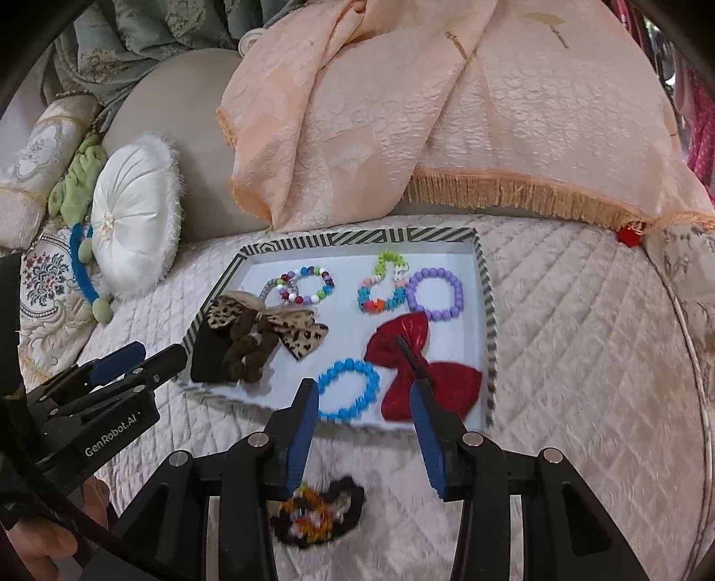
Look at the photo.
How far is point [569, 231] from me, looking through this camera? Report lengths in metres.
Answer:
I'd estimate 0.305m.
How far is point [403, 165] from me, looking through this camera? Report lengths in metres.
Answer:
I'd estimate 0.316m.
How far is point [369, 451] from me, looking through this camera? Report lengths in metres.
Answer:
I'd estimate 0.198m.
